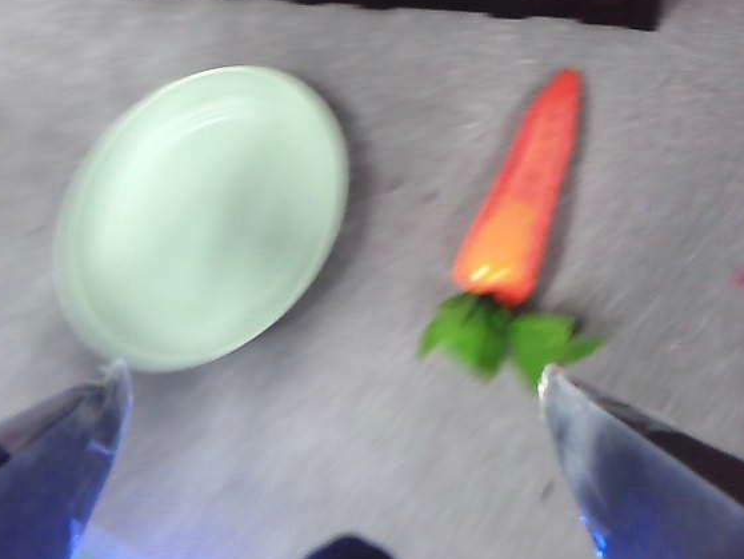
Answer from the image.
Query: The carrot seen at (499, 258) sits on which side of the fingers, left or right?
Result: Right
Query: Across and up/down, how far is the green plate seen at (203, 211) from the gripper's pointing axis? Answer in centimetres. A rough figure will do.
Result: 9 centimeters to the left, 4 centimeters down
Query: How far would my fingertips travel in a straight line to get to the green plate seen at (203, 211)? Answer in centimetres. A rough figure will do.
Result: 29 centimeters
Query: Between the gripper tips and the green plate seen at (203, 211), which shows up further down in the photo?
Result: The gripper tips
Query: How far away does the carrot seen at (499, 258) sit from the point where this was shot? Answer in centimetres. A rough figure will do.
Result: 29 centimeters
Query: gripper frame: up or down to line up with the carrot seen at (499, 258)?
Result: Down
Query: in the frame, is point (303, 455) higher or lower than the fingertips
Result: Lower
